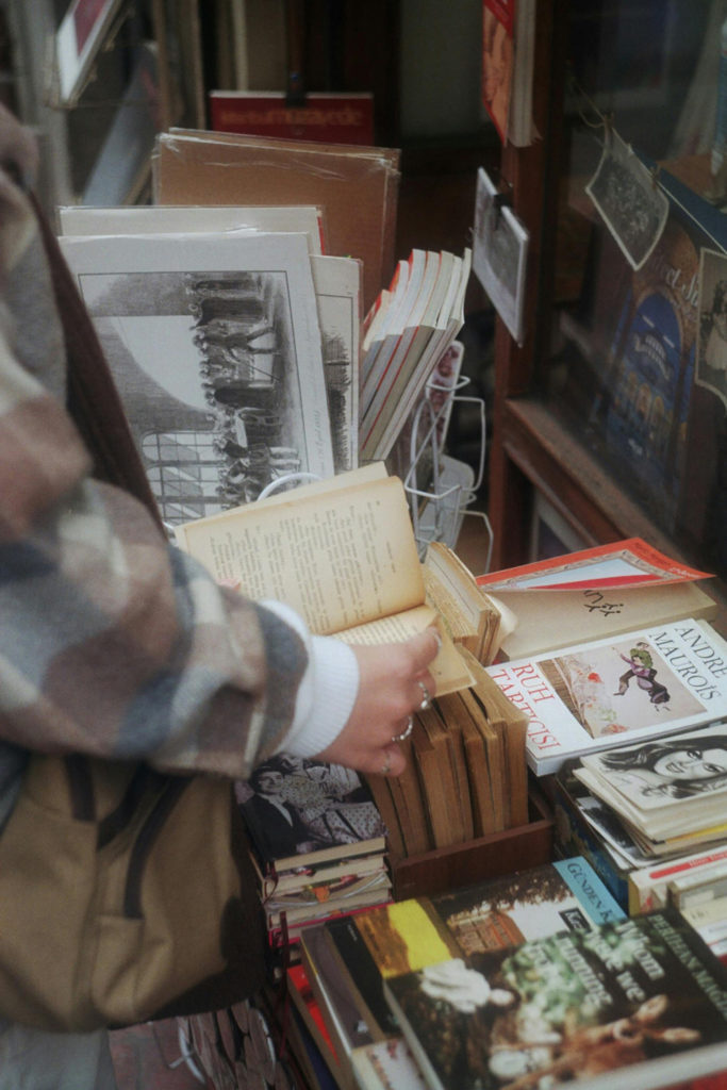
### How distant is the paperback book at (308, 813) from the wooden box of book at (478, 856) (centimeters)?
Approx. 12.2 cm.

